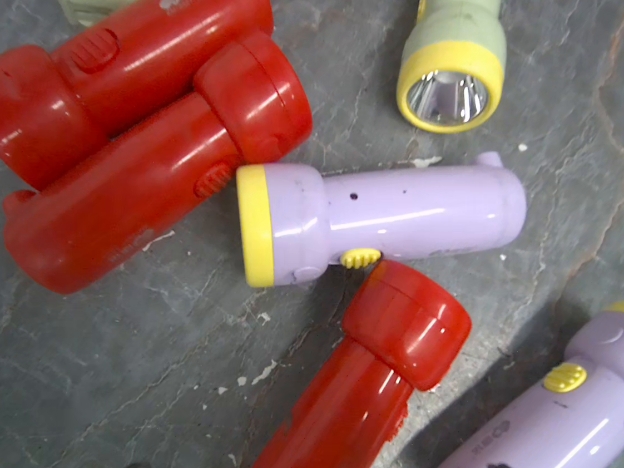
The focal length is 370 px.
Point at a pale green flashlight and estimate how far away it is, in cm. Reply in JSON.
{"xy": [451, 79], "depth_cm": 15.9}
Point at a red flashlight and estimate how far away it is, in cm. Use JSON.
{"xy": [406, 325], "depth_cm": 13.7}
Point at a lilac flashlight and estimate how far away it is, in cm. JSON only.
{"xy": [317, 221], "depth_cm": 13.8}
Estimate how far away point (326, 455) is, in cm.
13.2
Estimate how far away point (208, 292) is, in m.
0.169
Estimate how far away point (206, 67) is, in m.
0.143
